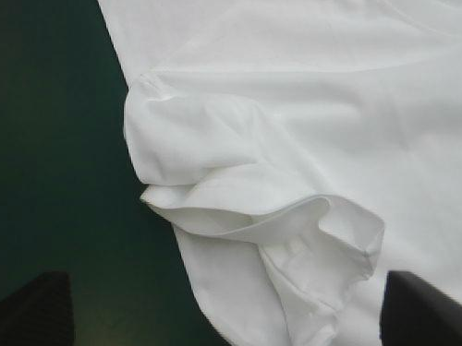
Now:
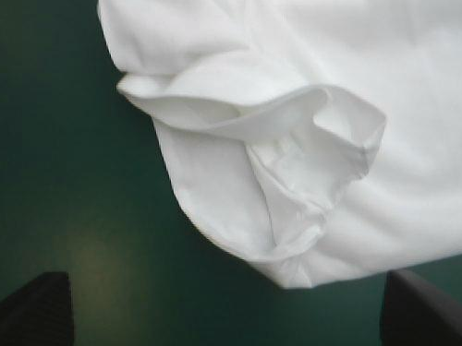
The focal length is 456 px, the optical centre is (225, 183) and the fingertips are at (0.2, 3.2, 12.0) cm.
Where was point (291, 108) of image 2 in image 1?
[298, 214]
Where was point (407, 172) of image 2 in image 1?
[410, 269]
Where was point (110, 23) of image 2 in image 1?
[134, 143]
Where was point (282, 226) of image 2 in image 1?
[296, 326]
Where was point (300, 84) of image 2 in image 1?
[305, 192]
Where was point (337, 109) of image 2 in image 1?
[339, 215]
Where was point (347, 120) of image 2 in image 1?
[350, 225]
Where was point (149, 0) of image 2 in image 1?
[168, 122]
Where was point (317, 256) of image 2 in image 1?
out of view
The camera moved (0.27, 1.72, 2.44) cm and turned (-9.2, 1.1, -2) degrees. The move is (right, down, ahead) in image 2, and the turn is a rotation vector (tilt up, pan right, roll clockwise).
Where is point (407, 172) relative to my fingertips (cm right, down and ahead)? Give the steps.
Match in image 1: (410, 269)
Lens distortion: small
Without the rotation = (410, 269) rotated by (9.2, -1.1, 2) degrees = (395, 200)
Disparity in y = 200 - 172 = 28 px
Pixels from centre = 200 - 183 = 17 px
Depth = (focal length * move down - pixels from centre * move ahead) / disparity = (456 * 1.72 - 17 * 2.44) / 28 = (784.32 - 41.48) / 28 = 742.84 / 28 = 26.5 cm
Right of the camera = (x - centre x) * depth / focal length = (407 - 225) * 26.5 / 456 = 10.6 cm
Down from the camera = (y - centre y) * depth / focal length = (172 - 183) * 26.5 / 456 = -0.6 cm
From the fingertips = (right, down, depth) - fingertips = (10.6, -0.6, 26.5) - (0.2, 3.2, 12.0) = (10.4, -3.8, 14.5) cm
Between the fingers? no
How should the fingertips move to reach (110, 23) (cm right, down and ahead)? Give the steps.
Match in image 1: (134, 143)
Lens distortion: small
Without the rotation = (134, 143) rotated by (9.2, -1.1, 2) degrees = (125, 64)
Disparity in y = 64 - 23 = 41 px
Pixels from centre = 64 - 183 = -119 px
Depth = (focal length * move down - pixels from centre * move ahead) / disparity = (456 * 1.72 - (-119) * 2.44) / 41 = (784.32 - (-290.36)) / 41 = 1074.68 / 41 = 26.2 cm
Right of the camera = (x - centre x) * depth / focal length = (110 - 225) * 26.2 / 456 = -6.6 cm
Down from the camera = (y - centre y) * depth / focal length = (23 - 183) * 26.2 / 456 = -9.2 cm
From the fingertips = (right, down, depth) - fingertips = (-6.6, -9.2, 26.2) - (0.2, 3.2, 12.0) = (-6.8, -12.4, 14.2) cm
Between the fingers? no
